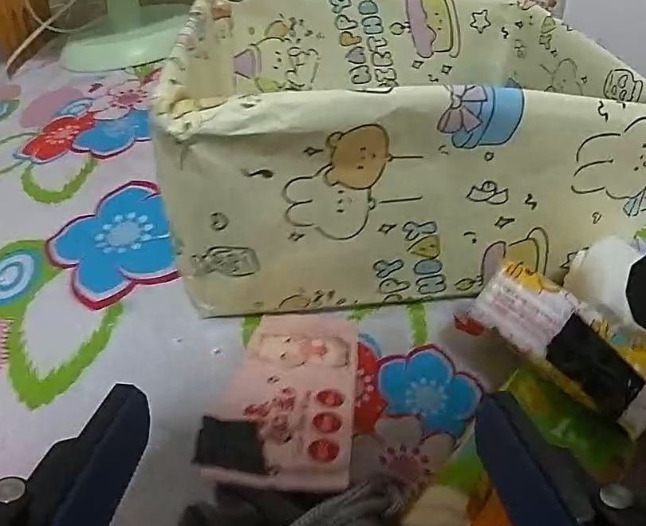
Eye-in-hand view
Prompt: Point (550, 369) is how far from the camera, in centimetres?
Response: 14.3 centimetres

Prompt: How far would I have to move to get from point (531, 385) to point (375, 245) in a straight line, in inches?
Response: 2.9 inches

